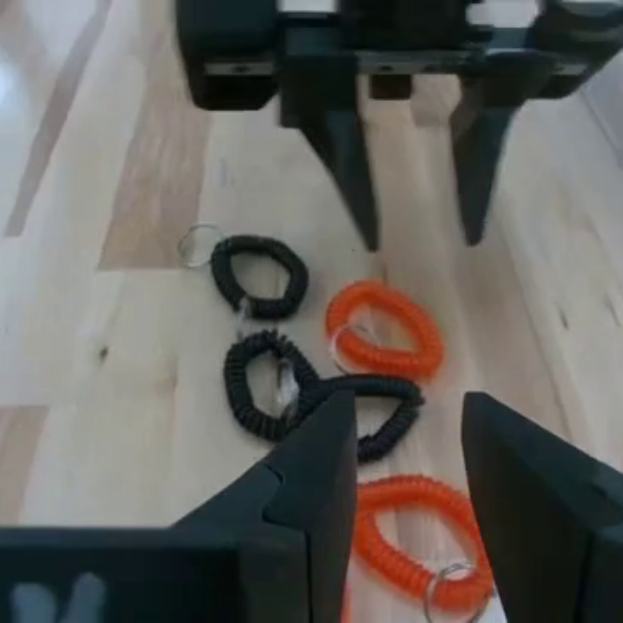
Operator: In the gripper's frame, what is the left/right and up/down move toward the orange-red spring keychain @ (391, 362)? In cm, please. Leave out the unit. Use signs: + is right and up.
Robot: 0.5, -4.9
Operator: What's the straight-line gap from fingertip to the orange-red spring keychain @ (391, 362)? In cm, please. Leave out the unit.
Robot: 13.4
